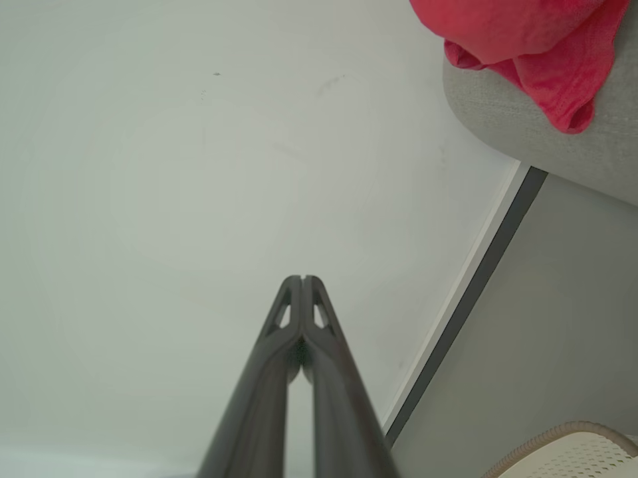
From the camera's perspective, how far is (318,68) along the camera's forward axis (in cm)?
50.3

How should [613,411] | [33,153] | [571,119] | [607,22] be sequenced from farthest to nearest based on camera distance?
[33,153], [613,411], [571,119], [607,22]

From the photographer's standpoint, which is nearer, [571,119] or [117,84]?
[571,119]

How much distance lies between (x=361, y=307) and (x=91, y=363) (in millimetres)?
627

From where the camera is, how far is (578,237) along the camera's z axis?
53.7cm

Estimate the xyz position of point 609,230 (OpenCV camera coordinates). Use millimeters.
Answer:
(437, -13, 491)

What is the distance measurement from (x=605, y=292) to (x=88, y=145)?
82.5cm

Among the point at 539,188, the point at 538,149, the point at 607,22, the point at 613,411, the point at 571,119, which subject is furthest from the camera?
the point at 539,188

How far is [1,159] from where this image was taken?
1.609 ft

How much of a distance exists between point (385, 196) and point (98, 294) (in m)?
0.592

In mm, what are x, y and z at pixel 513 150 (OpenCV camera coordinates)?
(196, -90, 340)

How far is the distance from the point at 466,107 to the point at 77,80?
0.530 meters

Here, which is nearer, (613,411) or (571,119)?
(571,119)

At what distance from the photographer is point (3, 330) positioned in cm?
61.8

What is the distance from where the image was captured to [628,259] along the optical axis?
1.497ft

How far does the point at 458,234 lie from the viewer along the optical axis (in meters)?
0.653

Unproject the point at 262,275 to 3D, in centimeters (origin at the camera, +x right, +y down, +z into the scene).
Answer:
(-11.8, 7.4, 64.1)

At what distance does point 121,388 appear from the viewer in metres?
0.729

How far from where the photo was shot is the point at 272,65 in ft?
1.621

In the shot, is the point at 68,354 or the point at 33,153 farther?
the point at 68,354

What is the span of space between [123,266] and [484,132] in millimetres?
627

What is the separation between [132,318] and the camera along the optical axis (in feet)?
2.136
